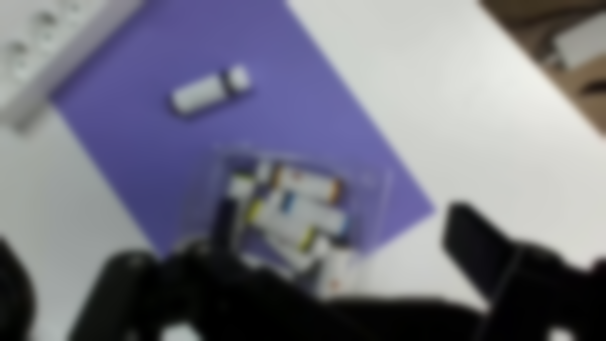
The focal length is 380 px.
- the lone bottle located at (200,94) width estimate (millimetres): 24
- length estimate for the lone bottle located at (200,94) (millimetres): 80
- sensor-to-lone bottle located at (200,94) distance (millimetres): 354
